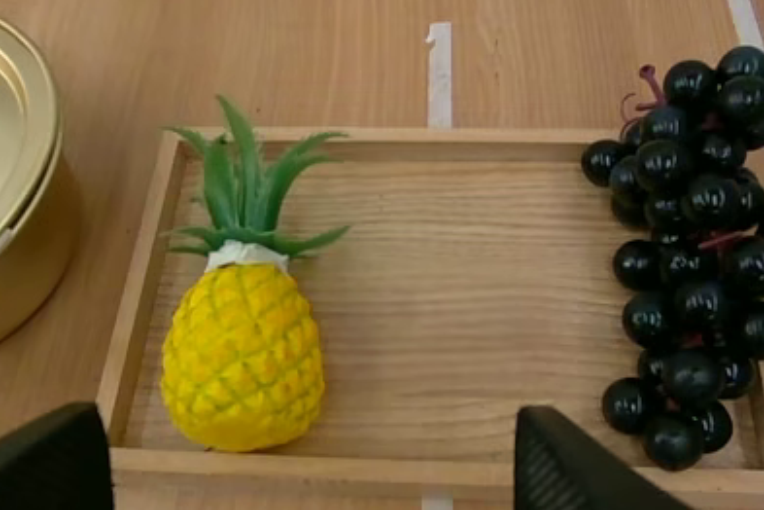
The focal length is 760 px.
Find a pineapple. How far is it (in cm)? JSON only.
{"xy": [242, 353], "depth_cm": 25.1}
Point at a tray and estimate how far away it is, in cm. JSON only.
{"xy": [465, 298], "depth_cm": 31.9}
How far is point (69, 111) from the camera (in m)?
0.398
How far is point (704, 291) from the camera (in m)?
0.265
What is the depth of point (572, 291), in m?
0.318
